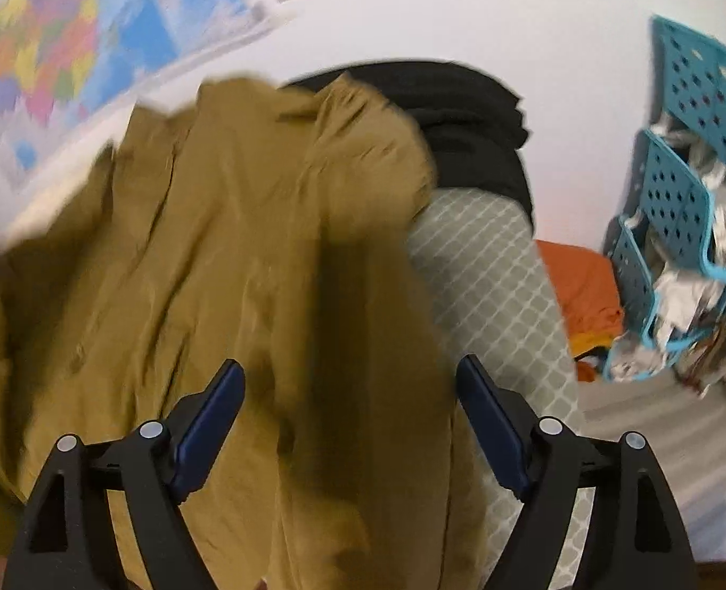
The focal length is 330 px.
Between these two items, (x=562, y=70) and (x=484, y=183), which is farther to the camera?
(x=562, y=70)

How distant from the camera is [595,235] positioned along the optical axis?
53.0 centimetres

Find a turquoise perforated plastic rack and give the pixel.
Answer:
[677, 188]

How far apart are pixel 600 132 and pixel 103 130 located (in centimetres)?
91.7

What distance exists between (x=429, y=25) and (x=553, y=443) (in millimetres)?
470

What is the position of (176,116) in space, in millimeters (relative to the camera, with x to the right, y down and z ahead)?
(-252, -240, 345)

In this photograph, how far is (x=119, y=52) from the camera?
317 millimetres

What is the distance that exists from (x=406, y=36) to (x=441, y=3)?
0.238 ft

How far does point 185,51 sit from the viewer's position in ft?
1.134

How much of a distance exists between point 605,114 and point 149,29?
743 millimetres

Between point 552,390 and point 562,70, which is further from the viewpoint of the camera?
point 562,70

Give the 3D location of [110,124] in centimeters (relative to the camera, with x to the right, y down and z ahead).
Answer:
(-48.6, -32.5, 42.8)

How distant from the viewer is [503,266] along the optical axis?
194 mm

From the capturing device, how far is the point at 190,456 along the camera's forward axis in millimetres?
67

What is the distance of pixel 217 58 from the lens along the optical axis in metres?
0.364

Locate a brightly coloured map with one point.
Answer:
(55, 39)

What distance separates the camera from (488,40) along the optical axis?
0.323 meters

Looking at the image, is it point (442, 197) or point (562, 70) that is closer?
point (442, 197)

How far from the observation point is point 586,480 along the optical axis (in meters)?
0.059

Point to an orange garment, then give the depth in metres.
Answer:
[581,284], 0.518 metres
